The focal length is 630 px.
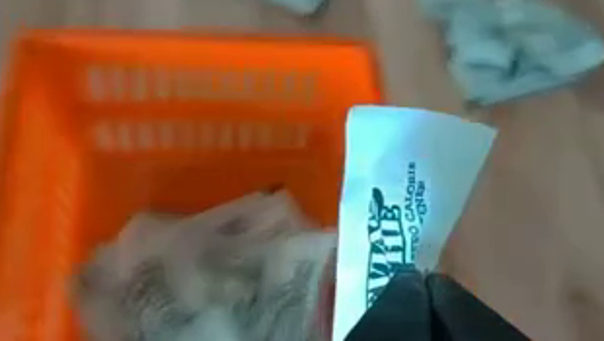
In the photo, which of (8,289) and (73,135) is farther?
(73,135)

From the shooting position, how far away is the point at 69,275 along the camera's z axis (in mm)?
216

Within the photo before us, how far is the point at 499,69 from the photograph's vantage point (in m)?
0.292

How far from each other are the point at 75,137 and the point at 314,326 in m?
0.109

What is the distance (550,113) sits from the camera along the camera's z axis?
28.4 cm

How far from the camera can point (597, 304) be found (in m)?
0.237

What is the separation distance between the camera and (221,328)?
203 millimetres

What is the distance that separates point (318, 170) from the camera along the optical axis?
9.93 inches

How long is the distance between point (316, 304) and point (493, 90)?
5.67 inches

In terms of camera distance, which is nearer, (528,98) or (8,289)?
(8,289)

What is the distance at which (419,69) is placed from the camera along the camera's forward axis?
0.290m

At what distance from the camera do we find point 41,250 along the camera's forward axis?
7.86 inches

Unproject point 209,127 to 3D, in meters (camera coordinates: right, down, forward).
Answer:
(-0.033, -0.015, 0.238)

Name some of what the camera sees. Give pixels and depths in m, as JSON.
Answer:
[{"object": "bin", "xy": [57, 135], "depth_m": 0.220}]

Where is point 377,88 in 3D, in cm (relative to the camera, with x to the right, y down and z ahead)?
(2.5, -2.7, 20.7)

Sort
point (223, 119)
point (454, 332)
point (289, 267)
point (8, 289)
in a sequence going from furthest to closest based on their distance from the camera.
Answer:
point (223, 119), point (289, 267), point (8, 289), point (454, 332)

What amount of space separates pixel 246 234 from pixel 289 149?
0.134ft

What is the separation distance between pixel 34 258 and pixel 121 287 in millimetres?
31
